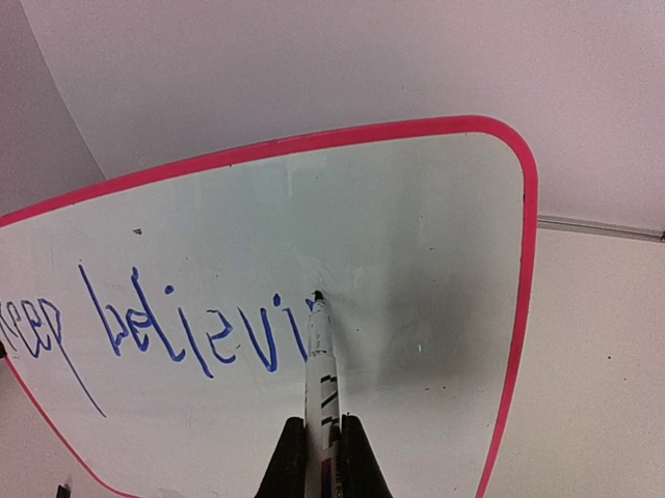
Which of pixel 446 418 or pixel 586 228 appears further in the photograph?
pixel 586 228

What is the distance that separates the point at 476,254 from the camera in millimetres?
138

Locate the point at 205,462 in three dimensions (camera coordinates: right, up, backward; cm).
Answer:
(-8.4, -14.8, -21.1)

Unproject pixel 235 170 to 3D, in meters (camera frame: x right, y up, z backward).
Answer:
(-0.034, 0.030, -0.132)

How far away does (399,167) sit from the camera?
0.416 feet

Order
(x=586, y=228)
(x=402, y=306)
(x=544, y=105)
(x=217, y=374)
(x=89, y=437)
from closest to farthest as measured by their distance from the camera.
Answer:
(x=402, y=306) < (x=217, y=374) < (x=89, y=437) < (x=544, y=105) < (x=586, y=228)

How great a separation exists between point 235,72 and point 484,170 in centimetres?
46.2

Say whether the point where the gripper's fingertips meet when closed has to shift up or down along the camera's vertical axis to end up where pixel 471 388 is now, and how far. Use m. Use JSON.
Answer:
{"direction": "down", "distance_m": 0.021}

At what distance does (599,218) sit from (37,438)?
876mm

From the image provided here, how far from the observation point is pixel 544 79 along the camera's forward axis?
349 millimetres

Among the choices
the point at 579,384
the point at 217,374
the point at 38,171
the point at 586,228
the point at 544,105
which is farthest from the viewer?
the point at 38,171

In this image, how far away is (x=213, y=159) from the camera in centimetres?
13.1

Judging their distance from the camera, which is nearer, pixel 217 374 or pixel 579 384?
pixel 217 374

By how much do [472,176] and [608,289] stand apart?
1.250ft

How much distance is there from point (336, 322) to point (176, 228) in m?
0.08

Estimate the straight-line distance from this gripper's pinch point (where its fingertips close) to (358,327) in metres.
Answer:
0.07

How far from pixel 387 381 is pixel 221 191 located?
11.7cm

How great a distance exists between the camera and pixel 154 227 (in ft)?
0.47

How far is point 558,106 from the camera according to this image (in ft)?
1.20

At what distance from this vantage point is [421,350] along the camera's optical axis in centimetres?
15.8

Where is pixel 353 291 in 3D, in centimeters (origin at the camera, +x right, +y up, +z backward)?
(1.2, -1.7, -14.8)

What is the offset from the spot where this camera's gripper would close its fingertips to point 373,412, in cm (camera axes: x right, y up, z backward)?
(2.4, -3.5, -8.2)

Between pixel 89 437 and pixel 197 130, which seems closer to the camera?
pixel 89 437

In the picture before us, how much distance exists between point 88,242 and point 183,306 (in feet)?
0.19

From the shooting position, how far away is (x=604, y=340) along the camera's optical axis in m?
0.31

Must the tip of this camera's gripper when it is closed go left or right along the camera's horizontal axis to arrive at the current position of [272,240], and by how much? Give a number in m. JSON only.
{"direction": "left", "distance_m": 0.023}

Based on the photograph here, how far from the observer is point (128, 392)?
7.45 inches
